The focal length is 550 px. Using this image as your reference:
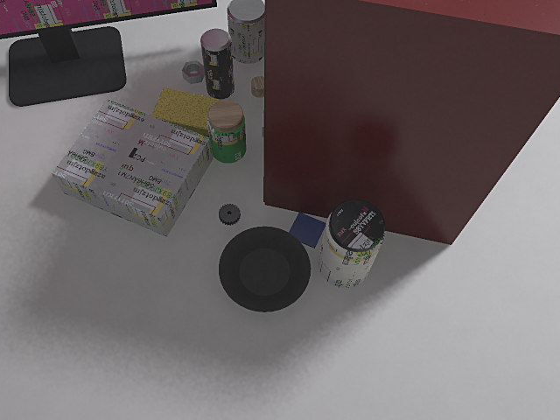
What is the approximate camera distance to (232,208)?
918 millimetres

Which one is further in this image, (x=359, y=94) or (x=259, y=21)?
(x=259, y=21)

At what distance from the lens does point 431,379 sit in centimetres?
80.7

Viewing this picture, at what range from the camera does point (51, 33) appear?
39.38 inches

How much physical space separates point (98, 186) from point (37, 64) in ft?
1.187

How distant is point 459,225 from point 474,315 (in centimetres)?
14.2

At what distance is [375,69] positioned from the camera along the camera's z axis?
606 mm

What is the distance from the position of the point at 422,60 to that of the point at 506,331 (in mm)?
474

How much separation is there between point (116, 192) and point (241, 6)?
0.420 metres

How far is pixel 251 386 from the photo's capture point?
79.3 cm

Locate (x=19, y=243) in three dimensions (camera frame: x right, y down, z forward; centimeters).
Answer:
(-42.7, 5.5, 88.8)

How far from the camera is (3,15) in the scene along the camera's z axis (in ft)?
3.056

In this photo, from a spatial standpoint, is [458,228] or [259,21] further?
[259,21]

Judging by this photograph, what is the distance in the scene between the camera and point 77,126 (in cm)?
100.3

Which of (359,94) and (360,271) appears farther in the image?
(360,271)

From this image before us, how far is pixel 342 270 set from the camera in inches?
31.69

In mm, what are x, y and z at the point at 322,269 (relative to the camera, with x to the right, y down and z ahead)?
(66, 93, 855)

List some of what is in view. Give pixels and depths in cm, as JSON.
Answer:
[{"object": "plate", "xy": [264, 269], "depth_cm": 87.6}, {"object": "can", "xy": [218, 63], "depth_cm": 95.2}, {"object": "cylinder", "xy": [257, 87], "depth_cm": 102.8}]
